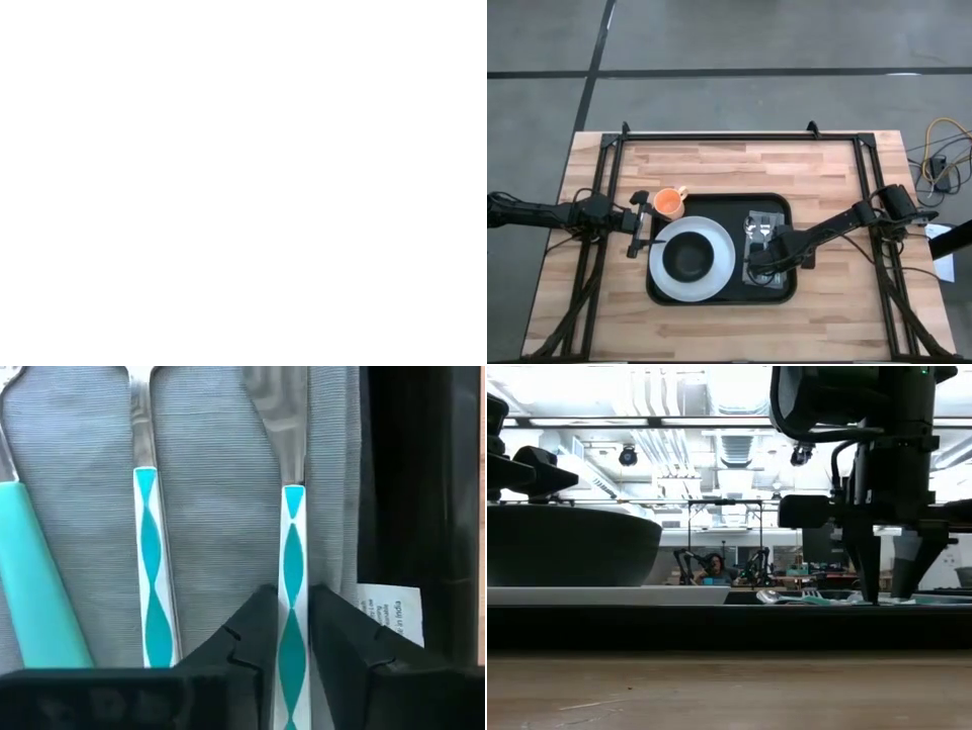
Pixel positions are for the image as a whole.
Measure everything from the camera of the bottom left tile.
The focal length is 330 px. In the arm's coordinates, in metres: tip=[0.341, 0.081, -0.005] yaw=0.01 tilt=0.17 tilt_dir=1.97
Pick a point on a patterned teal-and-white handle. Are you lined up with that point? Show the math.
Patterned teal-and-white handle: pixel (151, 558)
Spot straight below the gripper: (300, 604)
Error right in the image ≈ -0.049 m
Error up in the image ≈ 0.014 m
Image right, in the arm's axes = (cos(yaw), sin(yaw)) = (cos(0.01), sin(0.01)) = (1.000, 0.010)
Image up, in the arm's axes = (-sin(yaw), cos(yaw)) = (-0.010, 1.000)
Move = error right · image right + error up · image up = -0.049 · (1.000, 0.010) + 0.014 · (-0.010, 1.000) = (-0.049, 0.014) m
Target = tip + move = (0.341, 0.081) + (-0.049, 0.014) = (0.292, 0.095) m
Length of the move = √((-0.049)² + 0.014²) = 0.051 m
Lined up (within 0.02 m)? 0.051 ≥ 0.02, so no
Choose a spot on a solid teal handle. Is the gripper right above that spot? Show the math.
Solid teal handle: pixel (23, 558)
Spot straight below the gripper: (300, 604)
Error right in the image ≈ -0.091 m
Error up in the image ≈ 0.015 m
Image right, in the arm's axes = (cos(yaw), sin(yaw)) = (cos(0.01), sin(0.01)) = (1.000, 0.010)
Image up, in the arm's axes = (-sin(yaw), cos(yaw)) = (-0.010, 1.000)
Move = error right · image right + error up · image up = -0.091 · (1.000, 0.010) + 0.015 · (-0.010, 1.000) = (-0.091, 0.014) m
Target = tip + move = (0.341, 0.081) + (-0.091, 0.014) = (0.250, 0.095) m
Length of the move = √((-0.091)² + 0.014²) = 0.092 m
Lined up (within 0.02 m)? 0.092 ≥ 0.02, so no
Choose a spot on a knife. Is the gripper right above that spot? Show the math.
Knife: pixel (291, 569)
Spot straight below the gripper: (300, 604)
Error right in the image ≈ -0.003 m
Error up in the image ≈ 0.013 m
Image right, in the arm's axes = (cos(yaw), sin(yaw)) = (cos(0.01), sin(0.01)) = (1.000, 0.010)
Image up, in the arm's axes = (-sin(yaw), cos(yaw)) = (-0.010, 1.000)
Move = error right · image right + error up · image up = -0.003 · (1.000, 0.010) + 0.013 · (-0.010, 1.000) = (-0.003, 0.013) m
Target = tip + move = (0.341, 0.081) + (-0.003, 0.013) = (0.338, 0.094) m
Length of the move = √((-0.003)² + 0.013²) = 0.013 m
Lined up (within 0.02 m)? 0.013 < 0.02, so yes
